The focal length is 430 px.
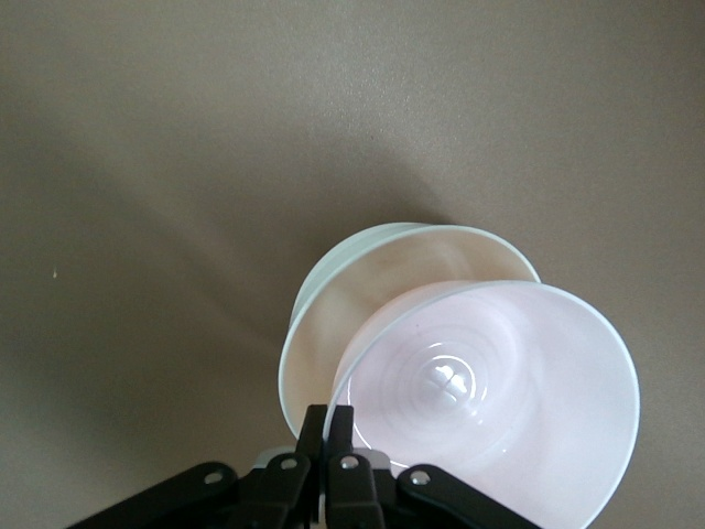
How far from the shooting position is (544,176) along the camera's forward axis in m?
0.22

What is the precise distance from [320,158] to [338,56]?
49 mm

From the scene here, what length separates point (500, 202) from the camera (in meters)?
0.22

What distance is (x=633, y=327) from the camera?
9.41 inches

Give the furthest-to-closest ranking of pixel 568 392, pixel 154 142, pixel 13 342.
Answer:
pixel 13 342
pixel 154 142
pixel 568 392

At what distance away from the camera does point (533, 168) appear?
0.711 feet

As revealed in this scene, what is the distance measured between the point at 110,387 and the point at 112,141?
0.472 ft

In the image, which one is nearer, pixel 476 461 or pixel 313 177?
pixel 476 461

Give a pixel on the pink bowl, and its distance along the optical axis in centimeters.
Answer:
(506, 375), 19.1 centimeters

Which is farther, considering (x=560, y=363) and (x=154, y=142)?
(x=154, y=142)

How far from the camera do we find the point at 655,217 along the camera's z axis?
22.2cm

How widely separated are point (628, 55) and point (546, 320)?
0.449 feet

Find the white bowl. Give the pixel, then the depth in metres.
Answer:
(342, 298), 0.214 metres

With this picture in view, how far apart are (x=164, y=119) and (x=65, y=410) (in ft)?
0.62

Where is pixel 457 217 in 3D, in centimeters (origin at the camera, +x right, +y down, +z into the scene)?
(5.3, -2.7, 22.4)

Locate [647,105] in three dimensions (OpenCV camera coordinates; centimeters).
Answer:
(14.3, -8.0, 20.8)

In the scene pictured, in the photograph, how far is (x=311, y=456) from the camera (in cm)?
12.6

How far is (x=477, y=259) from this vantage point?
0.21 metres

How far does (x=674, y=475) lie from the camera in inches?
10.41
